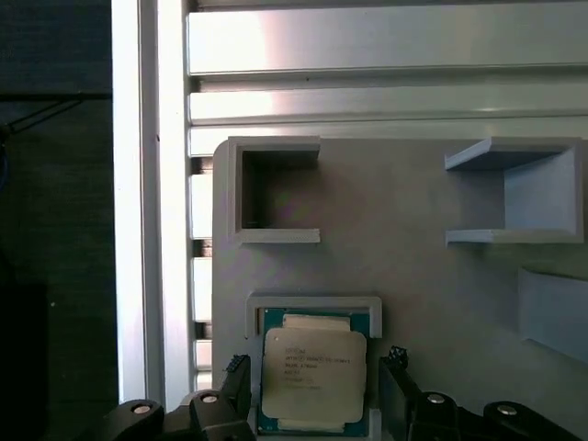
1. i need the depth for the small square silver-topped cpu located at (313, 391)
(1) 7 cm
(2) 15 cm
2
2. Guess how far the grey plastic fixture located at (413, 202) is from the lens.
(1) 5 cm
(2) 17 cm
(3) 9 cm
2
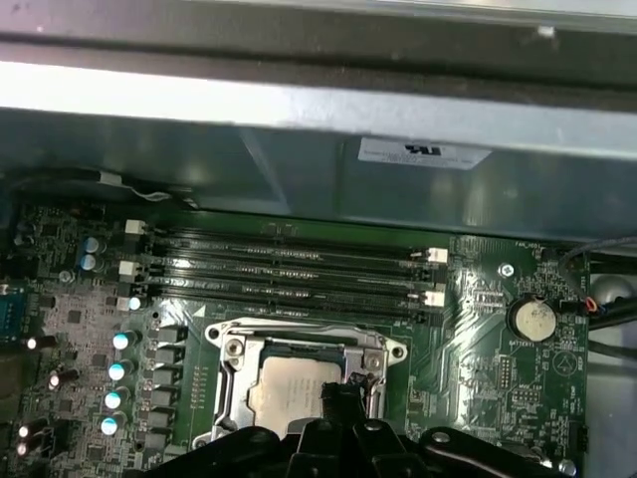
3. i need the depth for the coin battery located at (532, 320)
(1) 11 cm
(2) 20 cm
2
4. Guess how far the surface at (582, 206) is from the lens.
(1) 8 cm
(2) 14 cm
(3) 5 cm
2
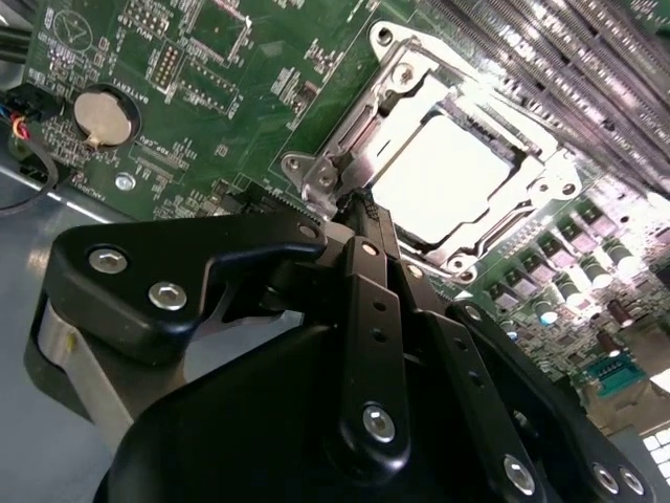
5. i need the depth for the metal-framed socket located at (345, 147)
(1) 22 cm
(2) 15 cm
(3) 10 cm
2
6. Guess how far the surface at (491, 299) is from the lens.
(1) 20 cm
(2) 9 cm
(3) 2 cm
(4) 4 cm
1
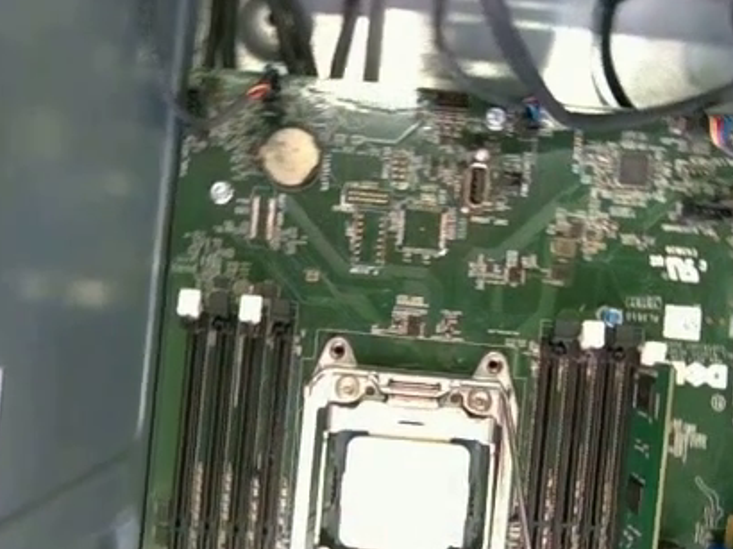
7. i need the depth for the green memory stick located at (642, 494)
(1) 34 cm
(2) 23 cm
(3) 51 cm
2
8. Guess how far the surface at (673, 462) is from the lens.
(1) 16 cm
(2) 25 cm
2
